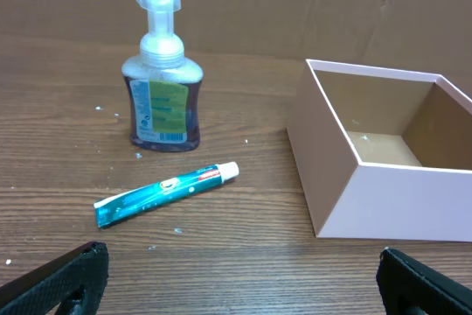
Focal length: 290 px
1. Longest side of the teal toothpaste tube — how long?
approx. 0.145 m
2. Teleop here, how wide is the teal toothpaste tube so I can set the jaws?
approx. 0.022 m
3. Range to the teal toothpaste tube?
approx. 0.266 m
